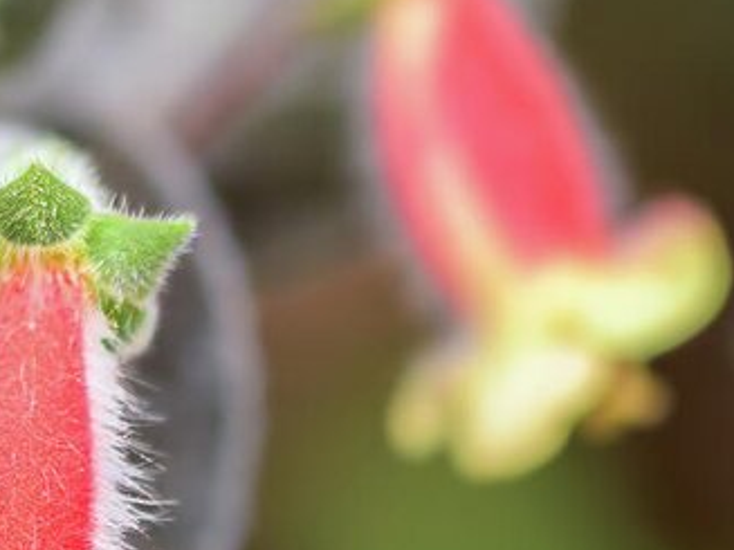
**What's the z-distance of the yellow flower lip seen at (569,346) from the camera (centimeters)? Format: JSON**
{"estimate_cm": 14.5}

